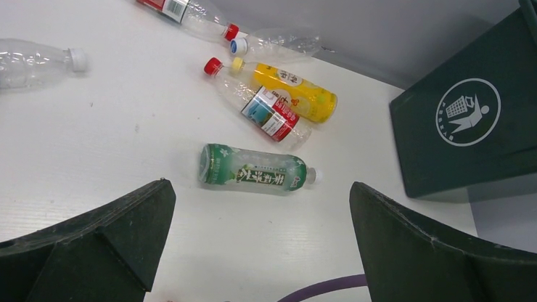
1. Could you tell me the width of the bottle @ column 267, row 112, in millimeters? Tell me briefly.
Side to side, the width of the bottle @ column 267, row 112 is about 62 millimeters.
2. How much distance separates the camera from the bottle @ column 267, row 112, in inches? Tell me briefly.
The camera is separated from the bottle @ column 267, row 112 by 22.0 inches.
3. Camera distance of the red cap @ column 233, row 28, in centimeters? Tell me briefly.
The depth of the red cap @ column 233, row 28 is 60.4 centimeters.
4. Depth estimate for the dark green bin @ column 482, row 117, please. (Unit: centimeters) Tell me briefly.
Along the camera's viewing axis, the dark green bin @ column 482, row 117 is 57.2 centimeters out.
